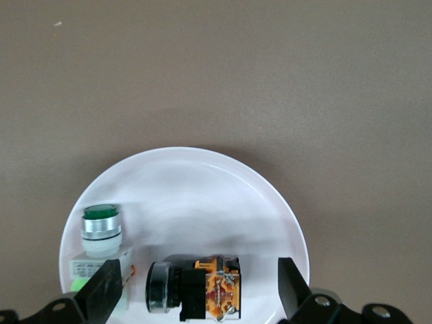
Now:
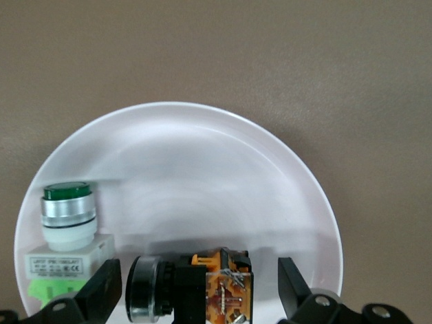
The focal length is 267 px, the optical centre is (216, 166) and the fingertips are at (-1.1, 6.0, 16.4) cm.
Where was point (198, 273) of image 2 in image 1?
[199, 274]
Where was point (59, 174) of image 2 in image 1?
[95, 199]
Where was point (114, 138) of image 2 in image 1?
[135, 172]
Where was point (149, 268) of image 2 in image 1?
[163, 271]
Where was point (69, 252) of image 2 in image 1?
[102, 259]
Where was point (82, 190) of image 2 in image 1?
[112, 211]
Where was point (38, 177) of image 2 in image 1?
[79, 202]
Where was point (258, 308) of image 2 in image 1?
[246, 301]
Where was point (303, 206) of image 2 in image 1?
[279, 222]
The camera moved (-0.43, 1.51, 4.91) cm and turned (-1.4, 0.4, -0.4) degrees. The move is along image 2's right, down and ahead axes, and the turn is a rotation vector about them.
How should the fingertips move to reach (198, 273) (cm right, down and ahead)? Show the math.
In image 1: (199, 274)
Lens distortion: small
With the camera's turn undone = (199, 274) rotated by (1.4, -0.4, 0.4) degrees = (197, 266)
Parallax in y = 266 − 273 = -7 px, too small to triangulate
Depth by eye ≈ 14.6 cm
Right of the camera = (x − centre x) × depth ÷ focal length = (198 − 216) × 14.6 ÷ 267 = -1.0 cm
Down from the camera = (y − centre y) × depth ÷ focal length = (273 − 166) × 14.6 ÷ 267 = 5.9 cm
Offset = (right, down, depth) − fingertips = (-1.0, 5.9, 14.6) − (-1.1, 6.0, 16.4) = (0.1, -0.1, -1.8) cm
Between the fingers? yes
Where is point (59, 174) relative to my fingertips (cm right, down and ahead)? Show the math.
In image 1: (95, 199)
Lens distortion: small
With the camera's turn undone = (95, 199) rotated by (1.4, -0.4, 0.4) degrees = (93, 192)
Parallax in x = 93 − 59 = 34 px
Pixels from centre = 93 − 216 = -123 px
Depth = (focal length × move right − pixels from centre × move ahead) ÷ parallax = (267 × (-0.43) − (-123) × 4.91) ÷ 34 = (-114.81 − (-603.93)) ÷ 34 = 489.12 ÷ 34 = 14.4 cm
Right of the camera = (x − centre x) × depth ÷ focal length = (59 − 216) × 14.4 ÷ 267 = -8.5 cm
Down from the camera = (y − centre y) × depth ÷ focal length = (174 − 166) × 14.4 ÷ 267 = 0.4 cm
Offset = (right, down, depth) − fingertips = (-8.5, 0.4, 14.4) − (-1.1, 6.0, 16.4) = (-7.4, -5.6, -2.0) cm
Between the fingers? no
